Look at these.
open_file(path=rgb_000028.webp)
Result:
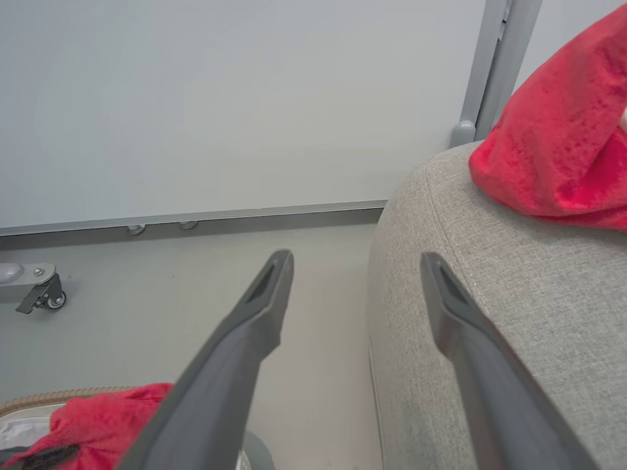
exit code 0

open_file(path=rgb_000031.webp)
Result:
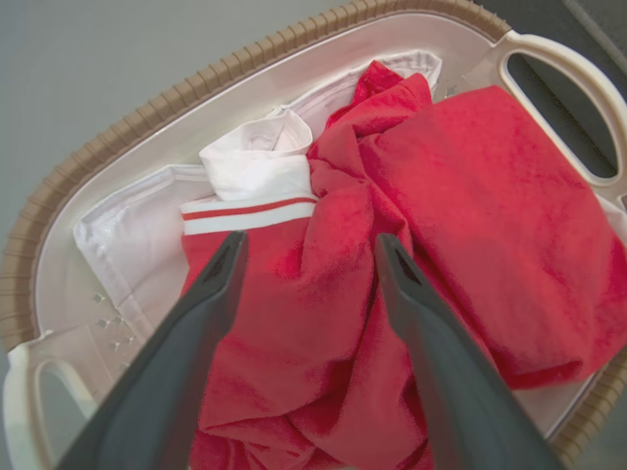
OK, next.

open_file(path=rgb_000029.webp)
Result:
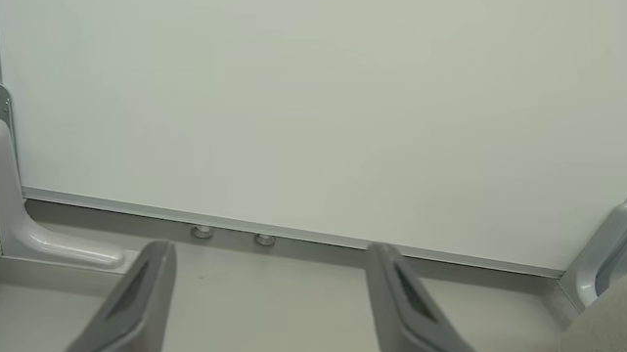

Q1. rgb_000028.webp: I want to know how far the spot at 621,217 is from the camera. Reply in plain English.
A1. 0.145 m.

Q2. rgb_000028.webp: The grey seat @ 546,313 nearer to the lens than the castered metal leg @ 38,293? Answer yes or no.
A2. Yes

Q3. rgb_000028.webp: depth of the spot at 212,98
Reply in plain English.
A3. Depth: 0.500 m.

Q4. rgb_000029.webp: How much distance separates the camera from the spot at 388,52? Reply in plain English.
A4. Somewhere near 0.645 m.

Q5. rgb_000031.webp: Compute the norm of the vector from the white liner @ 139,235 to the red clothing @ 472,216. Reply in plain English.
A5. It's about 0.170 m.

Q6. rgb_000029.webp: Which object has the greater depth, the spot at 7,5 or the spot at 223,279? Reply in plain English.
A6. The spot at 223,279 is deeper.

